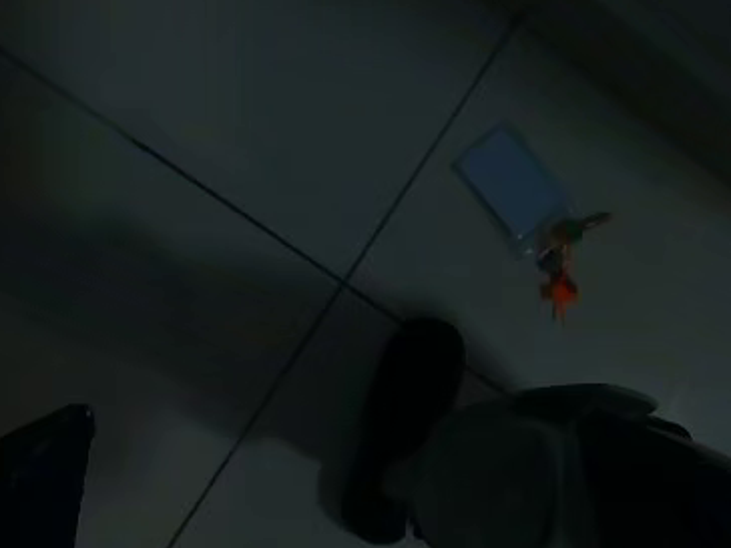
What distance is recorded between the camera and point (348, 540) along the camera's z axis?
0.645 metres

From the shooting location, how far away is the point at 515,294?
667mm

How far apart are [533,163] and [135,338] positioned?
337 millimetres

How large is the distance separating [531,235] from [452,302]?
81mm

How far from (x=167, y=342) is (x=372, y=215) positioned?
0.184 meters

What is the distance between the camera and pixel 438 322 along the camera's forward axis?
646 millimetres

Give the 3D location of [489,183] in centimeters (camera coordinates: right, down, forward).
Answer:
(9.5, -6.9, 65.8)

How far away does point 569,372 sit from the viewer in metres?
0.680

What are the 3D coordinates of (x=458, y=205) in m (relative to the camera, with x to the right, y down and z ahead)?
(0.071, -0.052, 0.654)

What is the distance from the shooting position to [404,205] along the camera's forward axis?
2.116 ft

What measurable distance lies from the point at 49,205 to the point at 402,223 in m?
0.266

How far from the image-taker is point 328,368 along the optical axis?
25.05 inches

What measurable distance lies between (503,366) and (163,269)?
0.279 meters

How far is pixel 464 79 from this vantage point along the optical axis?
652 millimetres

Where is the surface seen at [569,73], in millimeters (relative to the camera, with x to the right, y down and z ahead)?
(157, -155, 669)

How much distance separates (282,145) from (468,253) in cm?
16.8

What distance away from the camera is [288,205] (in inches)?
24.64

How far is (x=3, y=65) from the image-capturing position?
1.907 feet
